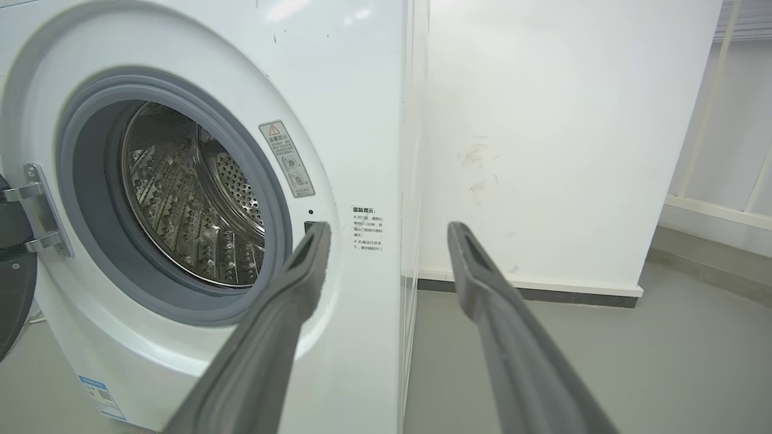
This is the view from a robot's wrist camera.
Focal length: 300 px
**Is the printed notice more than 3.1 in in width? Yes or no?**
No

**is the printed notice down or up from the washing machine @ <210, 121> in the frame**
Down

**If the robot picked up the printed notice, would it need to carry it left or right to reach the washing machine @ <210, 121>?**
Left

